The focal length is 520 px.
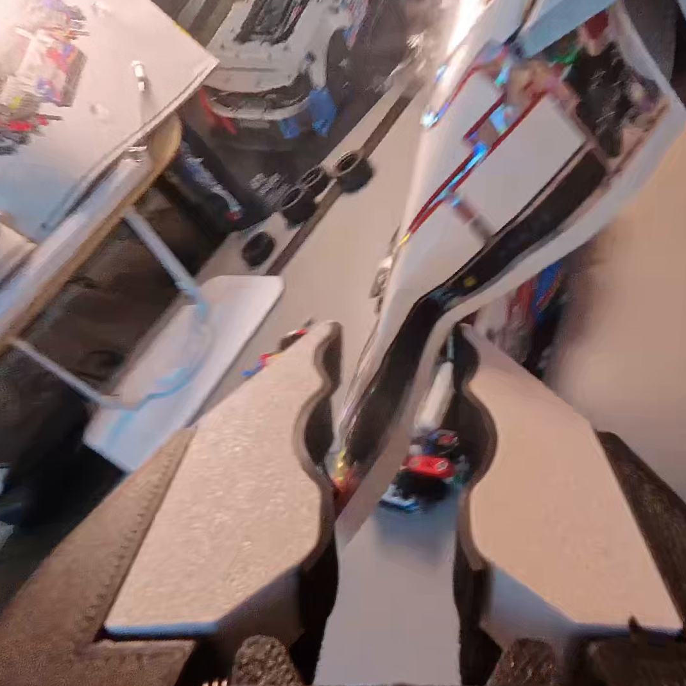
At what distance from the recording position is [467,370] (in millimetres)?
123

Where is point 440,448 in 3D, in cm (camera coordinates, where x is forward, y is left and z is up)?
(26.2, -5.2, -5.6)

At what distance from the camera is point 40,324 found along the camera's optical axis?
139.68 inches

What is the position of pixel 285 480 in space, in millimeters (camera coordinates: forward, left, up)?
(86, 9, -23)

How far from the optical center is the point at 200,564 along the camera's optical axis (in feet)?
0.233

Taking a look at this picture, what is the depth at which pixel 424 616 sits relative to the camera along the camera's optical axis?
0.789ft

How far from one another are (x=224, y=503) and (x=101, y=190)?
1.371ft

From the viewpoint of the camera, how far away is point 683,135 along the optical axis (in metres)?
0.334

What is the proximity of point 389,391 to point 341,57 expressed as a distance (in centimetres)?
62.8

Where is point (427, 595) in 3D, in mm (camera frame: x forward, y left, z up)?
(246, -43, -127)

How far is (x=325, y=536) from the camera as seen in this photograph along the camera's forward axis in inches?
3.01

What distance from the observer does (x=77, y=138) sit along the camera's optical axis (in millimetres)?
436

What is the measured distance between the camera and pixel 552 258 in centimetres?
12.4

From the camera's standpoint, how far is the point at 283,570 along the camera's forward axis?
70mm
